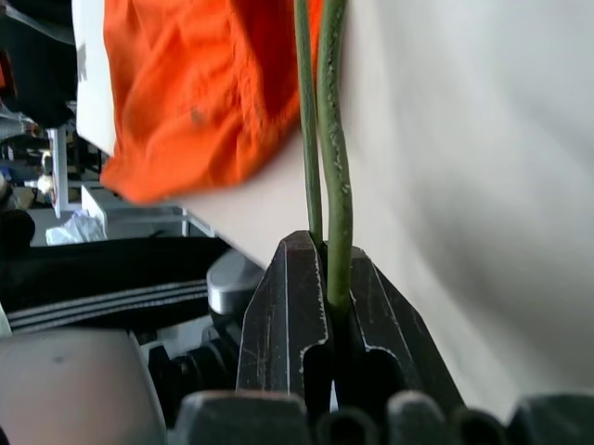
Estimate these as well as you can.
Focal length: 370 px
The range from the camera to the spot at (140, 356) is 32.1 centimeters.
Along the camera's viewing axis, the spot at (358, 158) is 14.4 centimeters out.
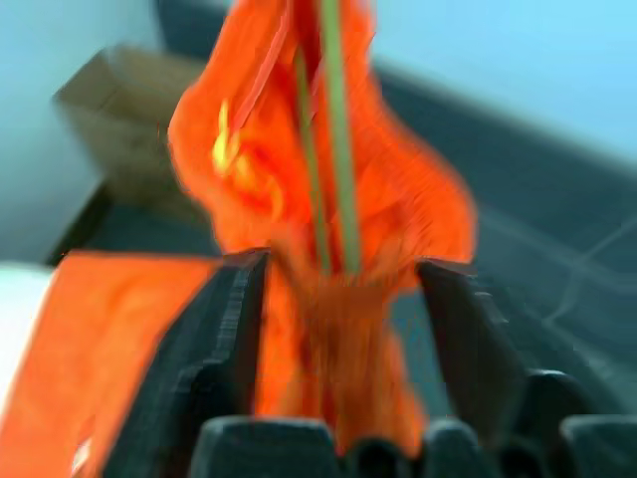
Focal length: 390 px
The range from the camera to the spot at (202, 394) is 6.3 centimeters.
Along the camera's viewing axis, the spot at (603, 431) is 5.8 centimeters out.
